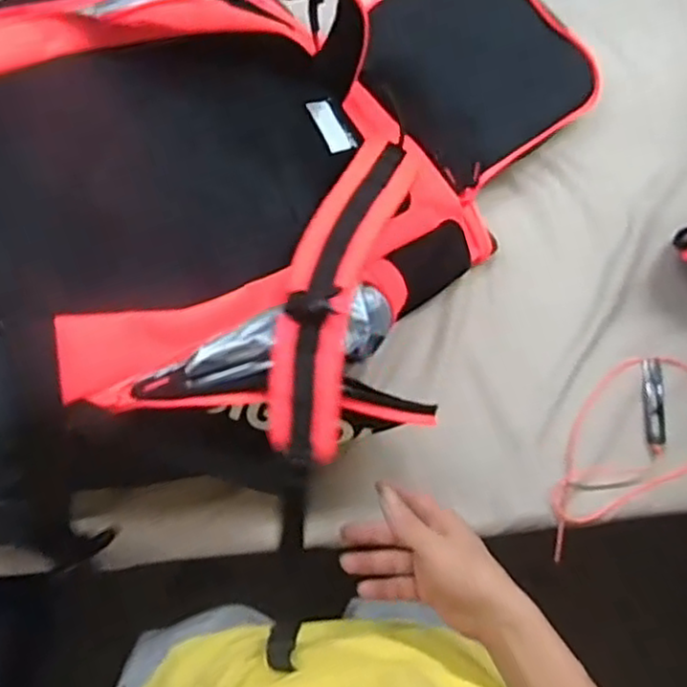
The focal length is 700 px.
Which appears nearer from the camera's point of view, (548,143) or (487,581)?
(487,581)

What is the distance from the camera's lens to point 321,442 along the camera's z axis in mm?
583

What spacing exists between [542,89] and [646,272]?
0.252 metres

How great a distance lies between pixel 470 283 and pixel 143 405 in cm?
41.3

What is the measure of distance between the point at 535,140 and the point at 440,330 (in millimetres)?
266

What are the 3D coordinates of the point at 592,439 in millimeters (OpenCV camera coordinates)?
(270, 103, 776)

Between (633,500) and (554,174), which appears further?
(554,174)

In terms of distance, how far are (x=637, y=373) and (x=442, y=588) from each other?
36.4 centimetres

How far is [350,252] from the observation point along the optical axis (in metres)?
0.632

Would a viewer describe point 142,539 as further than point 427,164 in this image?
No

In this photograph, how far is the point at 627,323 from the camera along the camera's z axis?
82.7 cm

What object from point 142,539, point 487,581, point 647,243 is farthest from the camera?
point 647,243

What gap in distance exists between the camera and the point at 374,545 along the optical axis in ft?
2.158

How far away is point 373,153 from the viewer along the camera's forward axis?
2.356 ft

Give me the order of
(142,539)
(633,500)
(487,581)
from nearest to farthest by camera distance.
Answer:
(487,581) → (142,539) → (633,500)

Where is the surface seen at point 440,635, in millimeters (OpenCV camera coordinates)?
(86, 259, 649)

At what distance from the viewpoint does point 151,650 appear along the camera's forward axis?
2.462 ft

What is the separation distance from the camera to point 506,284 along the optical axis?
0.816 m

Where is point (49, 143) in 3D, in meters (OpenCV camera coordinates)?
(-0.260, -0.177, 0.599)

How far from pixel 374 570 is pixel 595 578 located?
94.9cm

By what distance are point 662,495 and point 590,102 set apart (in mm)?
468

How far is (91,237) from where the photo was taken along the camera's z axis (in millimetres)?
616

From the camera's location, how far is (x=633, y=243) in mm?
841
